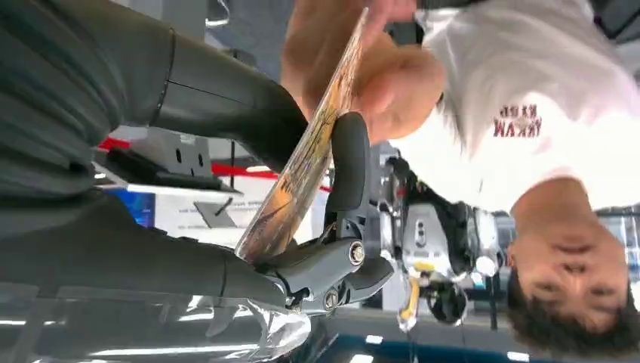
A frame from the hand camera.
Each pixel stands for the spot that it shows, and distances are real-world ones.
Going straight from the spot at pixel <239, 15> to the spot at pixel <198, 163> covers 1.08 m.
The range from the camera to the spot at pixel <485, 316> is 4.88 m.
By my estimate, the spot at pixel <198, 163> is 1.10 m from the camera.
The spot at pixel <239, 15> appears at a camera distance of 1.77 m.
